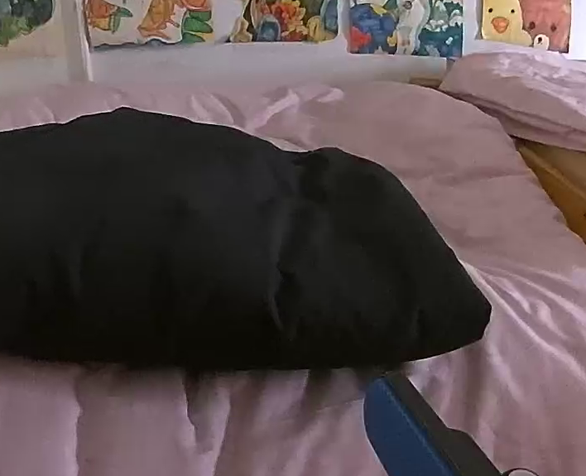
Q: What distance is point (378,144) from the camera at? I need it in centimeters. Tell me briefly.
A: Relative to the camera, point (378,144) sits at a depth of 71 centimeters.
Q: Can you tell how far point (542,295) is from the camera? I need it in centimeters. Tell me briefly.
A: Measured from the camera, point (542,295) is 38 centimeters away.
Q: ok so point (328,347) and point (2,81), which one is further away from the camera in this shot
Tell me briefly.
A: Of the two, point (328,347) and point (2,81), the farther is point (2,81).
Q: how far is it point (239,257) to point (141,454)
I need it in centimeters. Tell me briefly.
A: A straight line from point (239,257) to point (141,454) would be 12 centimeters long.
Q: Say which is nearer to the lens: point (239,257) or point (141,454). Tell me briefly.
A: In the depth comparison of point (239,257) and point (141,454), the closer one is point (141,454).
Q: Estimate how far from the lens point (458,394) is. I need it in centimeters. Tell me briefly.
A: Point (458,394) sits 28 centimeters from the camera.
